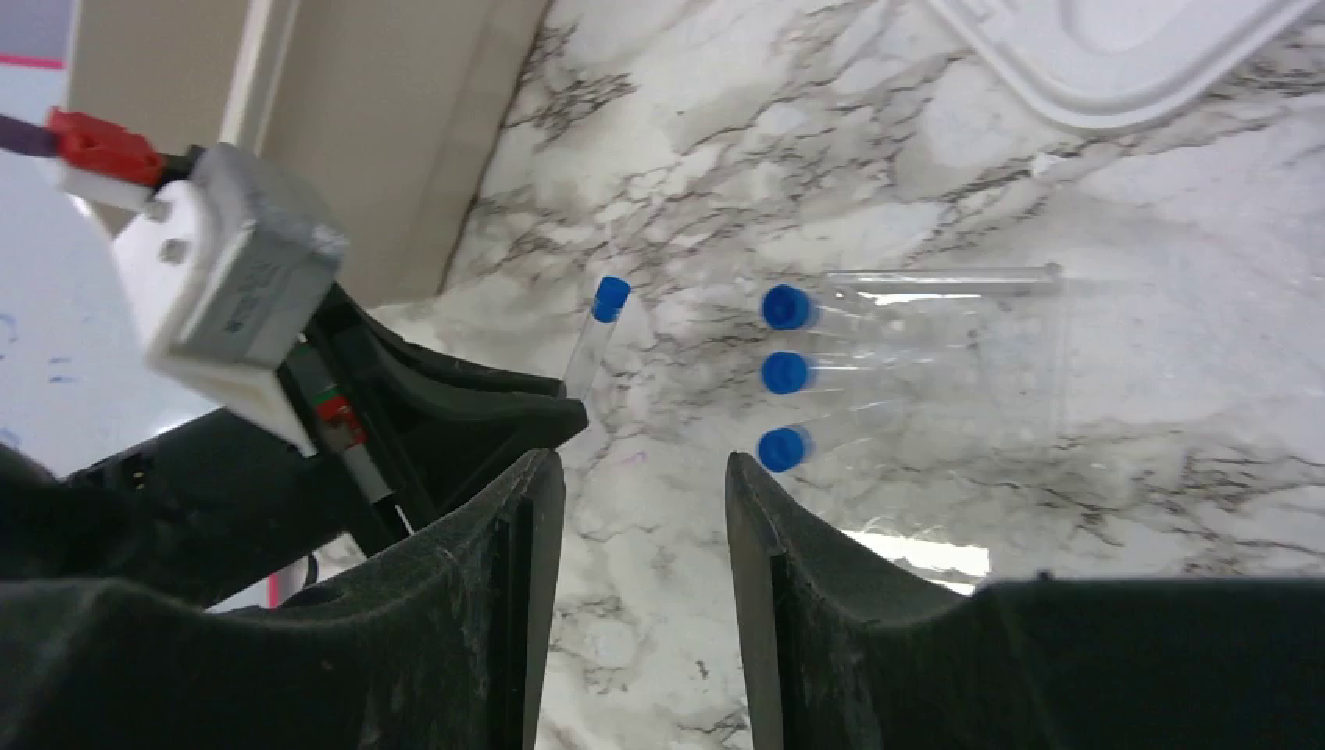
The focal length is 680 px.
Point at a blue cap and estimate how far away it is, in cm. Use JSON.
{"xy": [788, 305], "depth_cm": 19.7}
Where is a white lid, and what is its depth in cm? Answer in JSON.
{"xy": [1107, 61], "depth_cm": 21.0}
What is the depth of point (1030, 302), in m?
0.238
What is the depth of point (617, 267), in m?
0.343
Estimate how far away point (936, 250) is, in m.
0.255
